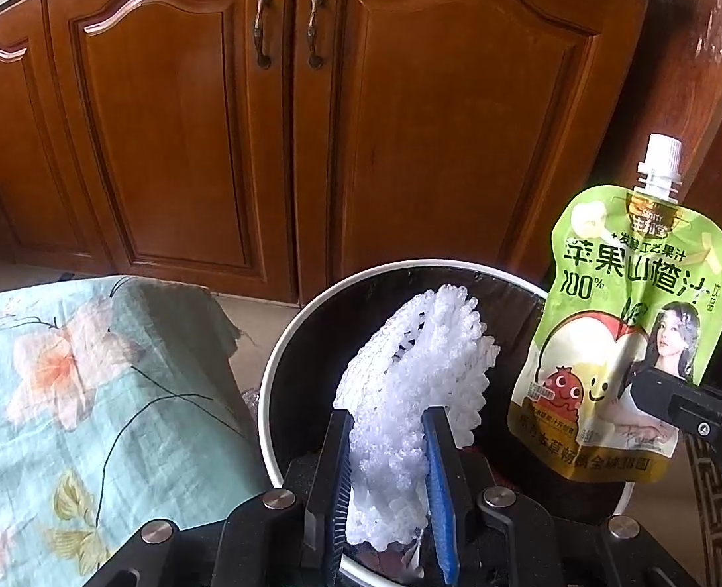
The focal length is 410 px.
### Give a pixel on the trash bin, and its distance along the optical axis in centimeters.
(275, 366), 20.1 cm

